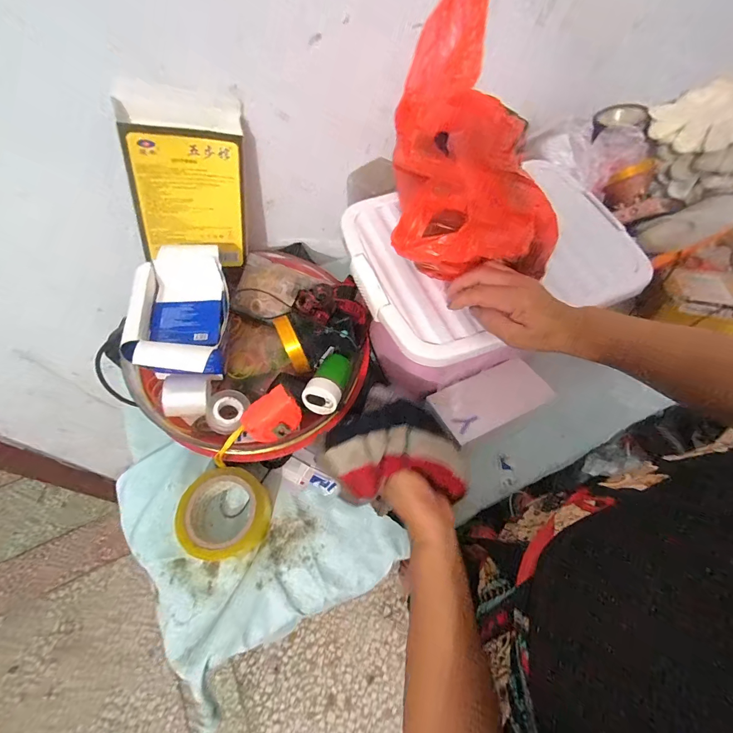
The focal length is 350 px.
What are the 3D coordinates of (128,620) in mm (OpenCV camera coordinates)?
(-694, 743, 1037)

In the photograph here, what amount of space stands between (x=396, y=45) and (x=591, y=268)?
404mm

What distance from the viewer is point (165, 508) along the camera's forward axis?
485 mm

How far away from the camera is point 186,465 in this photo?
0.511m

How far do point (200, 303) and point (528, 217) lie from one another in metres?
0.394

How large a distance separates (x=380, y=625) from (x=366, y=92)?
1277 millimetres

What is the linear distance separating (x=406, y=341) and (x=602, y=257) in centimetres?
30.9

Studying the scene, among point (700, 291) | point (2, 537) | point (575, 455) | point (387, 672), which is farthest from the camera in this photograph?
point (2, 537)

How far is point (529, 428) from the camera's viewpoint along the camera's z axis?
21.64 inches

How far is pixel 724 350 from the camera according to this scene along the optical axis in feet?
1.073

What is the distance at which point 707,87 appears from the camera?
0.549m

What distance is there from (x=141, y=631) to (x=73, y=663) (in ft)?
0.541

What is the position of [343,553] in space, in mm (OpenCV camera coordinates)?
(-31, 247, 469)

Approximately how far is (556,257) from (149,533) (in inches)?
25.86

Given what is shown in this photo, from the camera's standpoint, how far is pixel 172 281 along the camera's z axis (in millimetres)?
469

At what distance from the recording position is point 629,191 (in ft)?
1.758

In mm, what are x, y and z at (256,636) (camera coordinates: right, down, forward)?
(-132, 326, 427)

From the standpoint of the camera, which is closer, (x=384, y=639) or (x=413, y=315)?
(x=413, y=315)

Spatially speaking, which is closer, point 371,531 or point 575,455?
point 371,531

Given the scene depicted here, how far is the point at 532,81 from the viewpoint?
63.6 centimetres

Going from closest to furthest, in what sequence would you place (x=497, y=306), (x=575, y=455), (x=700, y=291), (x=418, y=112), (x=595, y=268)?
(x=497, y=306) < (x=418, y=112) < (x=595, y=268) < (x=575, y=455) < (x=700, y=291)

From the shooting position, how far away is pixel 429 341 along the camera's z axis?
407 mm

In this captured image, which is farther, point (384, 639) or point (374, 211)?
point (384, 639)
